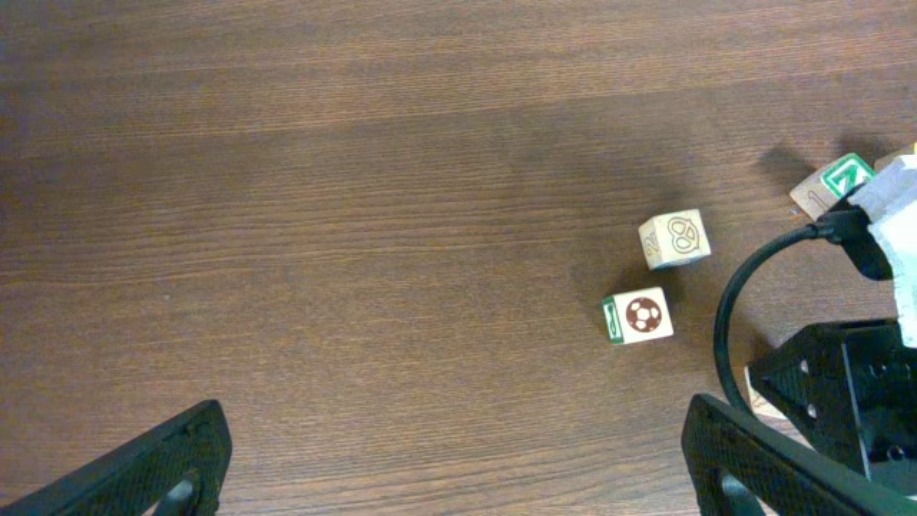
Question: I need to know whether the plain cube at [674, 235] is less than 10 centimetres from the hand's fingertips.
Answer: no

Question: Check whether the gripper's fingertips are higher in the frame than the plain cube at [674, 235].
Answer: no

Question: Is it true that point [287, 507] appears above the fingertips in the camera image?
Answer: no

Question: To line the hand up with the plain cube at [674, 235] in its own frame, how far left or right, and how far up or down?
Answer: right by 13.4 centimetres, down by 4.2 centimetres

